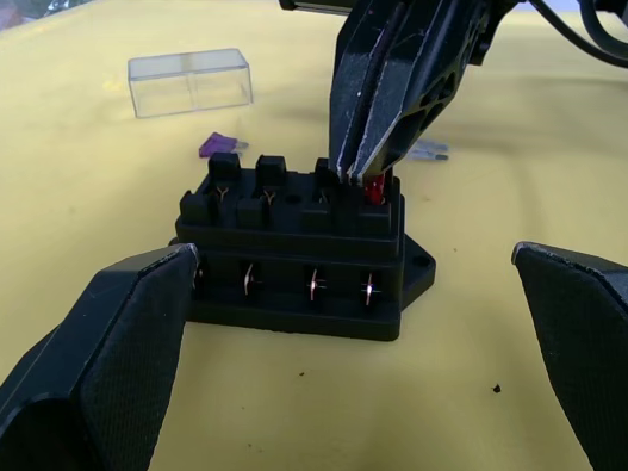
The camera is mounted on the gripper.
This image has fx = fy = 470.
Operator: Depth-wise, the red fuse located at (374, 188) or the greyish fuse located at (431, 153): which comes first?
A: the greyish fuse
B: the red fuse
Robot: B
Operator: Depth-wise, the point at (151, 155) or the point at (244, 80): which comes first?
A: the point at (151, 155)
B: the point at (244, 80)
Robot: A
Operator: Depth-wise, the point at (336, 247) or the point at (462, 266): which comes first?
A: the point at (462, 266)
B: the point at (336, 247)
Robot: B
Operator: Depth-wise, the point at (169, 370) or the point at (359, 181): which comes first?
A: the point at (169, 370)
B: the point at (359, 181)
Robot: A
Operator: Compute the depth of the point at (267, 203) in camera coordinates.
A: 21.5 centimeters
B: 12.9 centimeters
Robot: B
